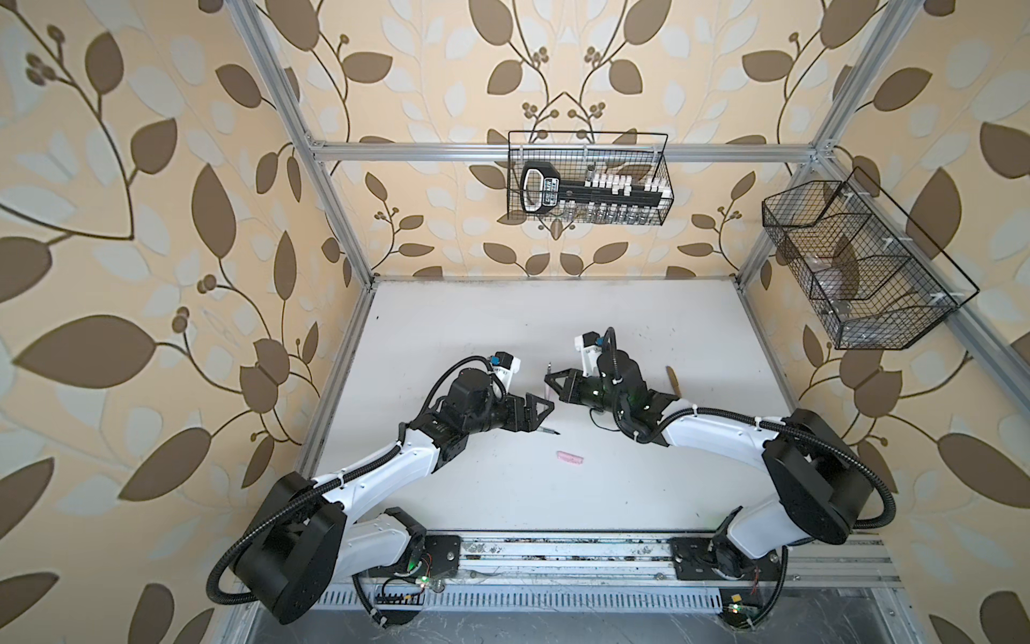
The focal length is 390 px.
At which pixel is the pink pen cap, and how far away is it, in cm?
(565, 455), 87.6 cm
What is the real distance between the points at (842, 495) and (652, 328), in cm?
67.7
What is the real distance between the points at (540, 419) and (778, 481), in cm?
39.5
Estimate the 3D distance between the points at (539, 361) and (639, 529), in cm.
38.6
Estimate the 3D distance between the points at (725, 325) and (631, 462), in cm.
50.6
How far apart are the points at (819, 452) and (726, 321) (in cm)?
67.4
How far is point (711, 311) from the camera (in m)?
1.142
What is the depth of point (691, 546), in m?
0.763
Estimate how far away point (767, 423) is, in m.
0.506
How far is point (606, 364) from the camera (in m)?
0.679
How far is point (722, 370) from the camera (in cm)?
101.3
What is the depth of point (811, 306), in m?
0.753
